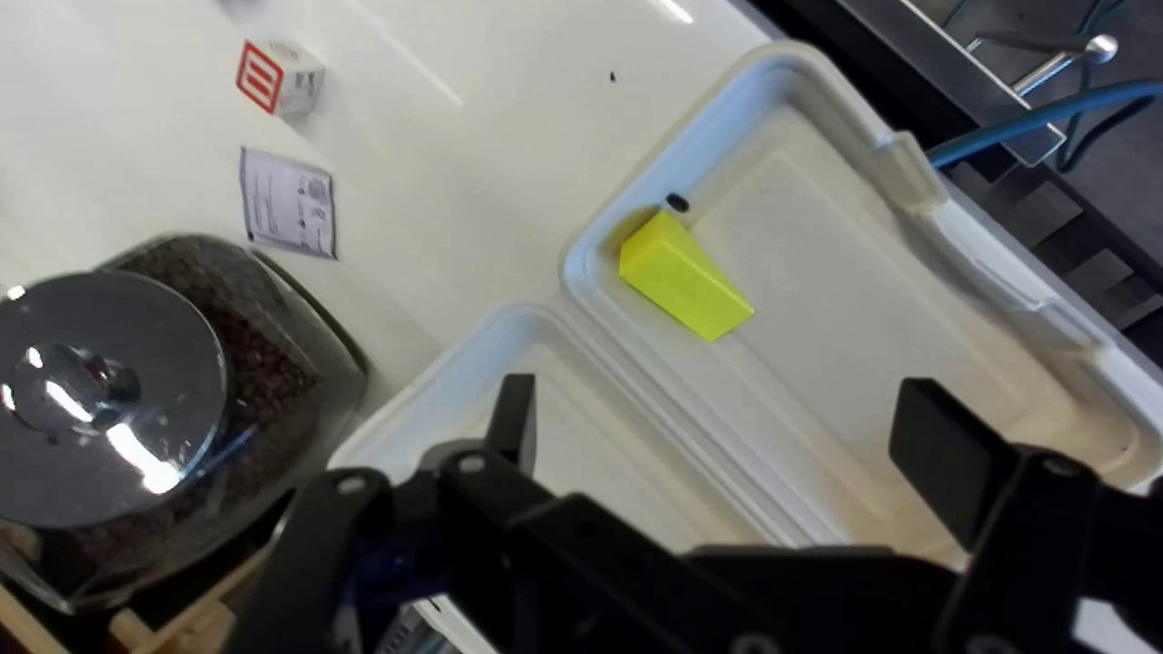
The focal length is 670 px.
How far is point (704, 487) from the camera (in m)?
0.345
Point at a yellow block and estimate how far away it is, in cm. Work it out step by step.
Position in the image: (668, 269)
Edges: (636, 233), (724, 333)
Size in pixels = √((724 − 636)² + (333 − 233)²) = 133 px
Real size ≈ 6.4 cm
Distance from the camera = focal length × real size ÷ size in pixels = 670 × 6.4 ÷ 133 = 32.2 cm
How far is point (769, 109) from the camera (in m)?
0.276
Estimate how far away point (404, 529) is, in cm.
11.0
